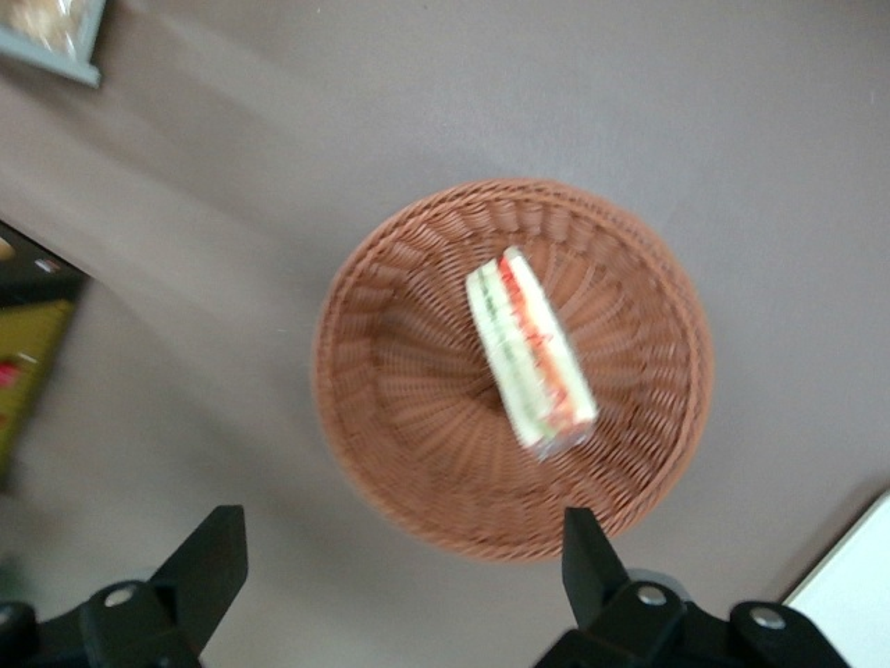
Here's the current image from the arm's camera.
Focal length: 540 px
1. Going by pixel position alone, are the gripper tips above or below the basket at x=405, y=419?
Below
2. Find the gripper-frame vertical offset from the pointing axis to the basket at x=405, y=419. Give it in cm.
Down by 6.2 cm
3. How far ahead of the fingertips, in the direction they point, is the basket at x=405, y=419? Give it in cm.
Roughly 28.8 cm
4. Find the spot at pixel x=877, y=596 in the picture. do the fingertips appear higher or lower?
Higher
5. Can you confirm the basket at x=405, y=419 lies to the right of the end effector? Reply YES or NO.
NO
